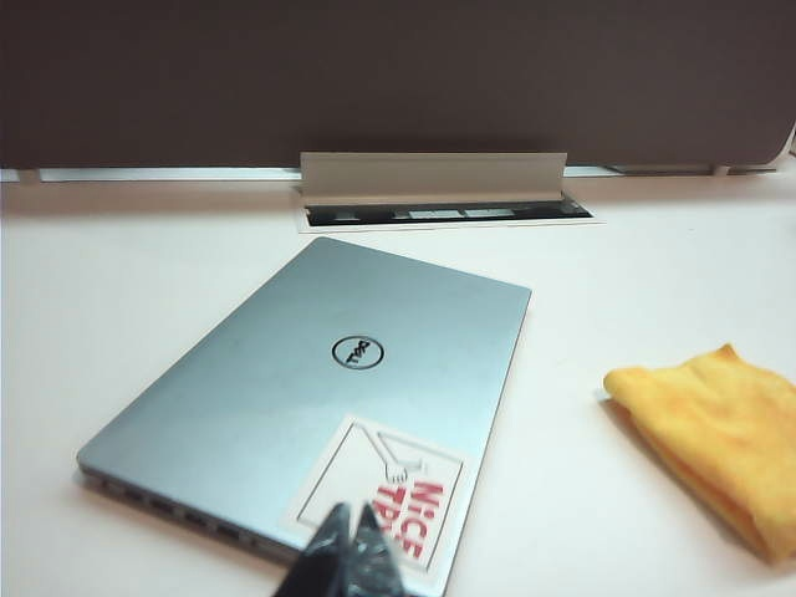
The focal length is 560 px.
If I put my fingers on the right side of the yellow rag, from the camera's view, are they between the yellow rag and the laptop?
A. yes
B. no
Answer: B. no
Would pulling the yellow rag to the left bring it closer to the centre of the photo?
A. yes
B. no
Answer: A. yes
